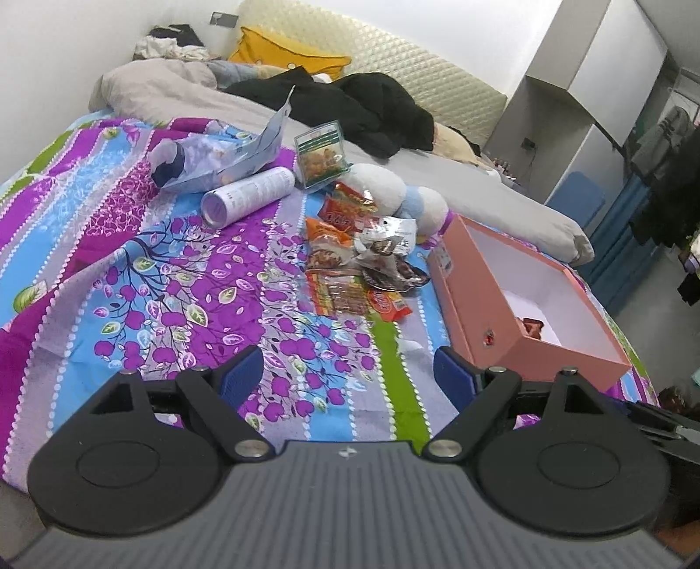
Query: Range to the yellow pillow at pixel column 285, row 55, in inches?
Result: Approximately 58.8 in.
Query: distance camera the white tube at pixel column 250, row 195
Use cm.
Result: I'd estimate 48.2 cm.
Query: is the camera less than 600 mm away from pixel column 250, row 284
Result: Yes.
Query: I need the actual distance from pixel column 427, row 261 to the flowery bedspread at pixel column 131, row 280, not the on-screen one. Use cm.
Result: ~50.5 cm
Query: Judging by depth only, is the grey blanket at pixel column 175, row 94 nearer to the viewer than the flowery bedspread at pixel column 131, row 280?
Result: No.
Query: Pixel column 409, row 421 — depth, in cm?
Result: Approximately 32.8 cm.
